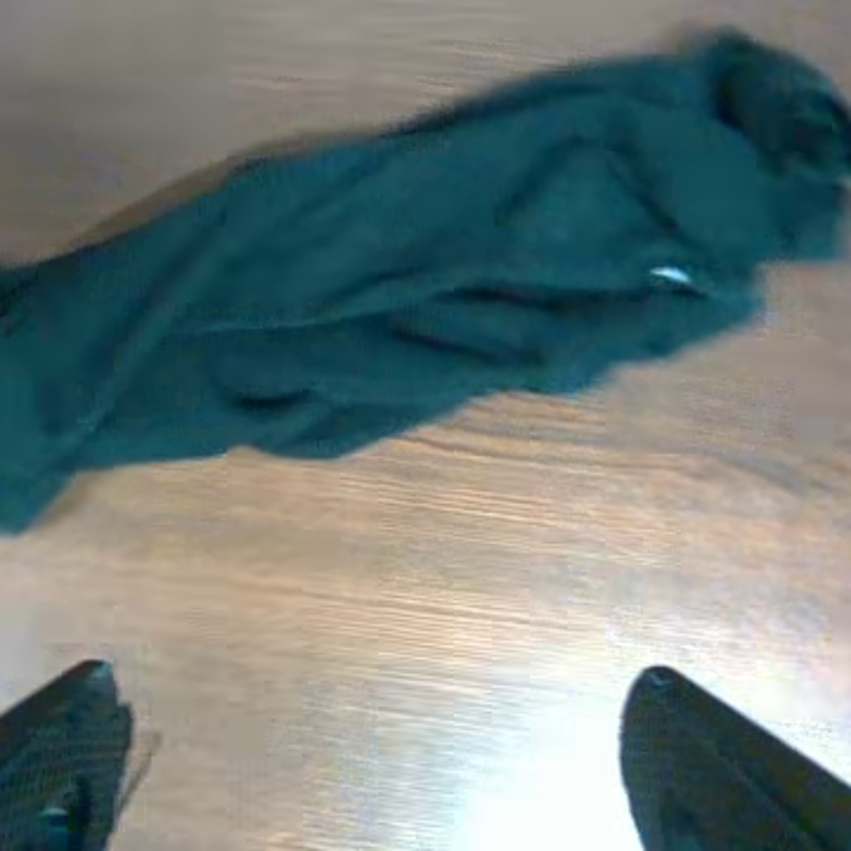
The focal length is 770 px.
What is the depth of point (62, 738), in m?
0.077
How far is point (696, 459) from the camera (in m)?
0.350
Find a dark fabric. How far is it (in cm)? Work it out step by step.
Location: (511, 247)
Edges: (274, 159), (361, 444)
Size in the image = sqrt((361 - 274)**2 + (444 - 159)**2) = 298 px
True size ~ 13.6 cm
Depth = focal length * true size / size in the image = 770 * 13.6 / 298 = 35.1 cm
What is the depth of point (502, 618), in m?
0.337
